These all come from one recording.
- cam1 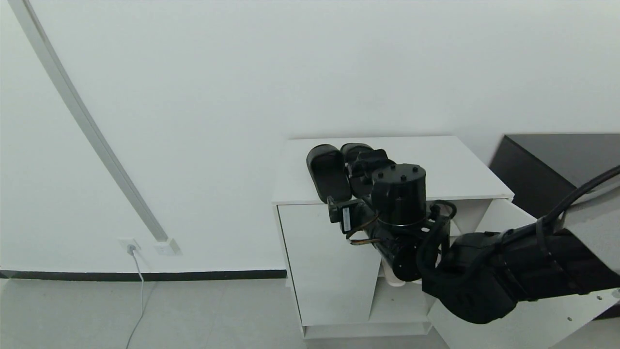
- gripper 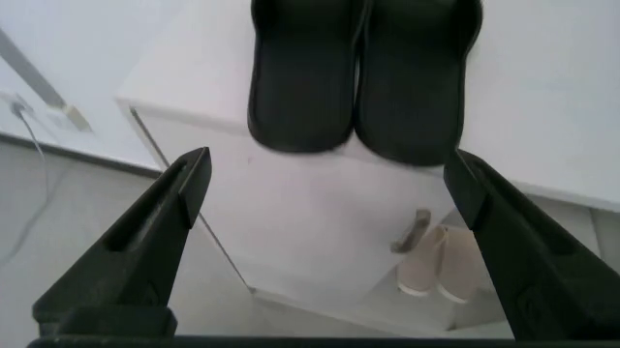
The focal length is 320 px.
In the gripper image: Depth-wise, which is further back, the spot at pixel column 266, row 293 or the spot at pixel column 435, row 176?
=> I'd go with the spot at pixel column 266, row 293.
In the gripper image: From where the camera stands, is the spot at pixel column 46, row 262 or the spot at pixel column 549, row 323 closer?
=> The spot at pixel column 549, row 323 is closer.
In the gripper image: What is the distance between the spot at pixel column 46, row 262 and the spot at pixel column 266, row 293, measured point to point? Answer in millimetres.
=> My estimate is 589 mm.
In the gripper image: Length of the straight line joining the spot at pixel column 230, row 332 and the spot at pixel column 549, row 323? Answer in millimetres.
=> Estimated: 805 mm.
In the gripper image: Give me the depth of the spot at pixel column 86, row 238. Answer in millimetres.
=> The spot at pixel column 86, row 238 sits about 859 mm away.
